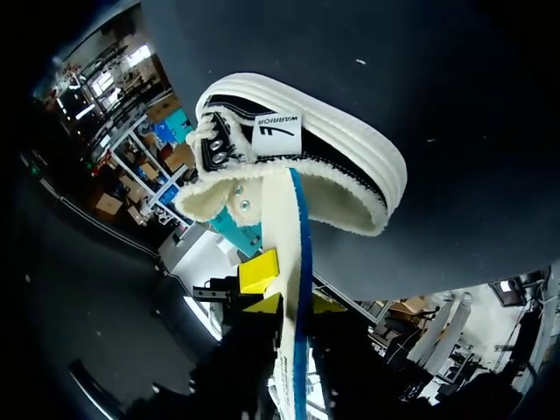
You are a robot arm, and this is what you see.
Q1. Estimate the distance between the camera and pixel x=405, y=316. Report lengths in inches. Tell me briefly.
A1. Pixel x=405, y=316 lies at roughly 71.8 in from the camera.

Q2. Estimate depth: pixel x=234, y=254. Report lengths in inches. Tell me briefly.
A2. The camera sees pixel x=234, y=254 at a depth of 143.7 in.

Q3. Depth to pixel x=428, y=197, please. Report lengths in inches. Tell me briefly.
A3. From the lens, pixel x=428, y=197 is about 4.5 in away.

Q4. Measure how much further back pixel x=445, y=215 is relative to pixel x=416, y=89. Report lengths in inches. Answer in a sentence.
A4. Measured from the camera, pixel x=445, y=215 sits behind pixel x=416, y=89 by 1.8 in.

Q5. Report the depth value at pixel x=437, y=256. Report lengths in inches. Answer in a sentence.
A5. The distance between the camera and pixel x=437, y=256 comes out to 5.8 in.

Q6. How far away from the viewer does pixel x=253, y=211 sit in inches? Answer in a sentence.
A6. As far as I can tell, pixel x=253, y=211 is 7.2 in from the camera.

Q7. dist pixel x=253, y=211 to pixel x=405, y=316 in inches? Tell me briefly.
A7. Pixel x=253, y=211 and pixel x=405, y=316 sit about 99.9 in from each other.

